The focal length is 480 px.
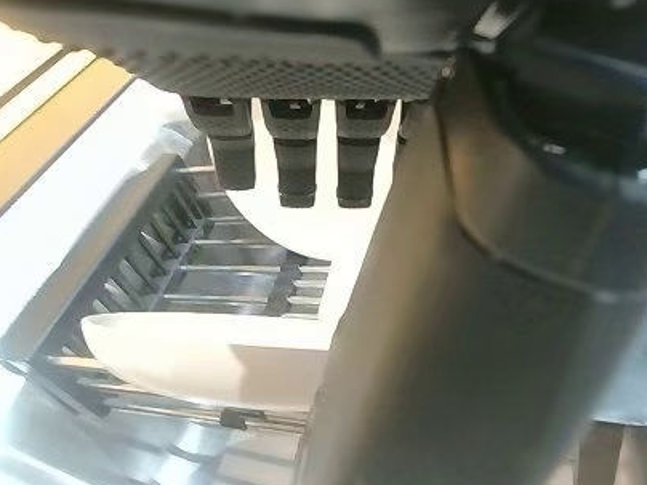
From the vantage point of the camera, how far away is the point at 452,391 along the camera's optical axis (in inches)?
2.83

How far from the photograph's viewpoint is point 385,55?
2.48 inches

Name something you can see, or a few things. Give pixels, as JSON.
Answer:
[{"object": "upright plate", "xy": [295, 229]}]

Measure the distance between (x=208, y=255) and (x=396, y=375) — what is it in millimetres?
376

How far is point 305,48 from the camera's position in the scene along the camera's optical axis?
0.06 meters

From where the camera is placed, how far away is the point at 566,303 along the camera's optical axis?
61mm

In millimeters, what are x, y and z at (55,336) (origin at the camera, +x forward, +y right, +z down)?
(329, -173, 61)

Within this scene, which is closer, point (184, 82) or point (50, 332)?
point (184, 82)

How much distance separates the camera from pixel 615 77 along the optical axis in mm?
54

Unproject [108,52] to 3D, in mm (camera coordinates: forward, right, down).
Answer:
(67, -29, -26)

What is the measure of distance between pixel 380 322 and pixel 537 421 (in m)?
0.03

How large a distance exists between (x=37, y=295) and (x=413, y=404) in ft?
1.13

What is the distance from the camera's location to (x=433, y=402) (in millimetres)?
74

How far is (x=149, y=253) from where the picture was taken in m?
0.40

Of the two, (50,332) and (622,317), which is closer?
(622,317)

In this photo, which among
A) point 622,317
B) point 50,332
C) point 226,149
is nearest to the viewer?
point 622,317

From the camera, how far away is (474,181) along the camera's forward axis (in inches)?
2.33

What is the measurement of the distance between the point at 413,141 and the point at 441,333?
0.03m
